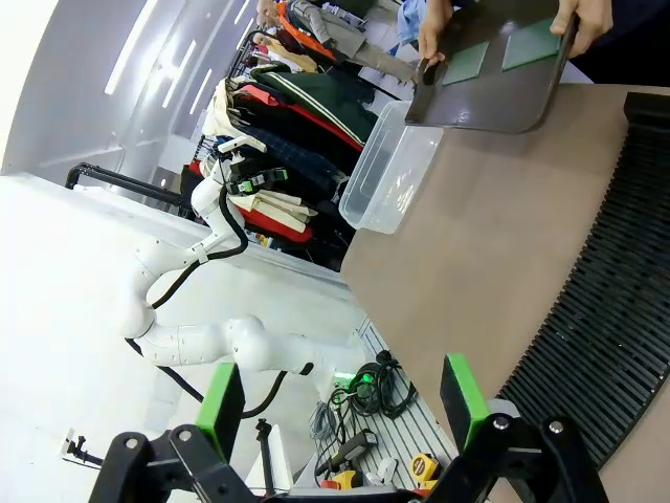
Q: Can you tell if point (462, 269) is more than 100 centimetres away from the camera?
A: no
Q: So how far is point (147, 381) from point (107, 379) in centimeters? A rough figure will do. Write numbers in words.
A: twenty-nine centimetres
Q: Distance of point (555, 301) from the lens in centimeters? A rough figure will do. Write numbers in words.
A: forty-three centimetres
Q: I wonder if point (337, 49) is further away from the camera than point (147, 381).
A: yes
